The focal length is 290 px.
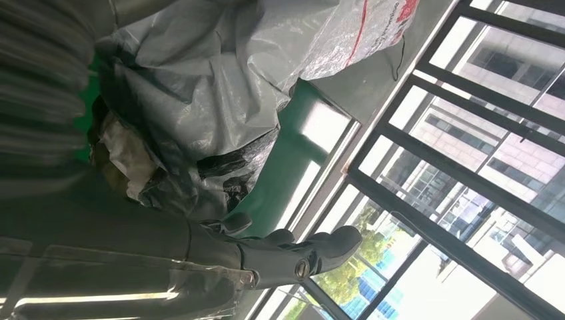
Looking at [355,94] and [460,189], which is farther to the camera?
[460,189]

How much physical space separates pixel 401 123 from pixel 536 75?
3.229 feet

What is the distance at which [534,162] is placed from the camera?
2060mm

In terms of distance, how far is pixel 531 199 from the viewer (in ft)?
6.668

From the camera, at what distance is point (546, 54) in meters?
2.105

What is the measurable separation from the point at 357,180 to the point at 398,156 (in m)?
0.406

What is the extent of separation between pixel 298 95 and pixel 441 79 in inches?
96.82

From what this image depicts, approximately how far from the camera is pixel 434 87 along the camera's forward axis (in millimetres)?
2440

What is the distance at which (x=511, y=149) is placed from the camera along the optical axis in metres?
2.136

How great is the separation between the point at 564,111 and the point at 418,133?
0.955 metres

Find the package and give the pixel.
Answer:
[220, 79]

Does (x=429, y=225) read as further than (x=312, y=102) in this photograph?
Yes

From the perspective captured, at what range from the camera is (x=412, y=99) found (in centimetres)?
248.5

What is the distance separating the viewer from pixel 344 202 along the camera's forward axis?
261.7cm

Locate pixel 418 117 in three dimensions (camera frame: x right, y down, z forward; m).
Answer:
(1.176, -0.395, 2.449)

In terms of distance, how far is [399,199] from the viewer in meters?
2.437

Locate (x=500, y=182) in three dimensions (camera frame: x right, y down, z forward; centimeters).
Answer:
(164.6, 13.9, 213.3)
